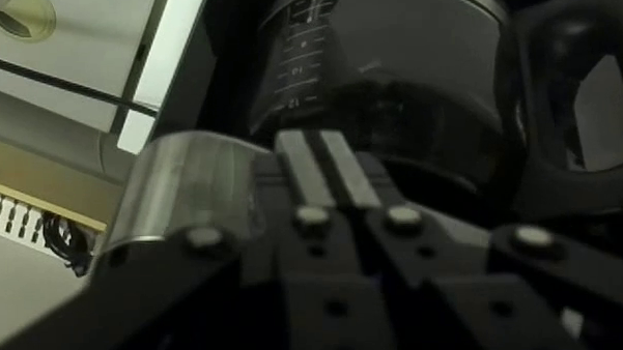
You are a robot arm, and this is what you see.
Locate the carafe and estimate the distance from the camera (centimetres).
(380, 61), 32.5 cm
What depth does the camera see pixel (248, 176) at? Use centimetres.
Pixel (248, 176) is at a depth of 23.3 cm.
